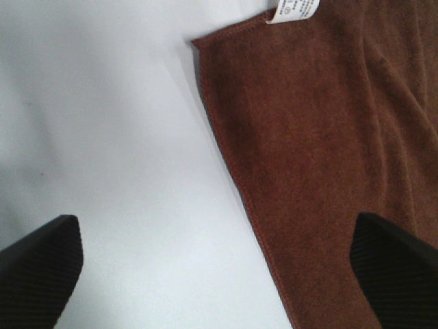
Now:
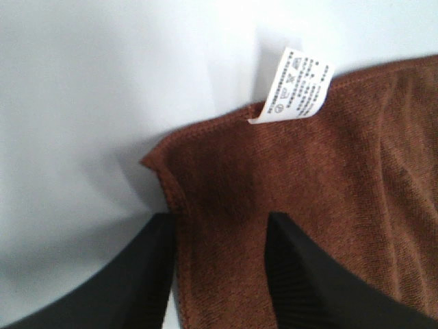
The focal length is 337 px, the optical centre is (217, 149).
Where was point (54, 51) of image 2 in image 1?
out of view
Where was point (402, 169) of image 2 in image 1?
[382, 59]
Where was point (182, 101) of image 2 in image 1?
[220, 9]
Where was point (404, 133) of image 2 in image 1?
[383, 32]
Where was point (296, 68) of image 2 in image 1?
out of view
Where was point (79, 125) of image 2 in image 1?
[158, 26]
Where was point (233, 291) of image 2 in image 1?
[263, 143]
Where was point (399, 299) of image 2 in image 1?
[384, 158]
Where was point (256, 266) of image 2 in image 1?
[278, 127]
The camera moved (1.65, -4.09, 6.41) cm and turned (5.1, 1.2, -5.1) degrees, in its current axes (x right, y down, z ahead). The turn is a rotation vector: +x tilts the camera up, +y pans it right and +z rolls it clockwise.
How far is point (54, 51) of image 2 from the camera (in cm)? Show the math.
Match in image 1: out of view, so can't triangulate
Depth ≈ 10.5 cm
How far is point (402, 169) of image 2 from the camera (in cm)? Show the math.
Match in image 1: (382, 59)
Lens distortion: small
With the camera's turn undone = (382, 59) rotated by (-5.1, -1.2, 5.1) degrees = (376, 105)
Parallax in y = 105 − 169 = -64 px
Pixels from centre = 105 − 149 = -44 px
Depth = (focal length × move down − pixels from centre × move ahead) / parallax = (337 × (-4.09) − (-44) × 6.41) / (-64) = (-1378.33 − (-282.04)) / (-64) = -1096.29 / (-64) = 17.1 cm
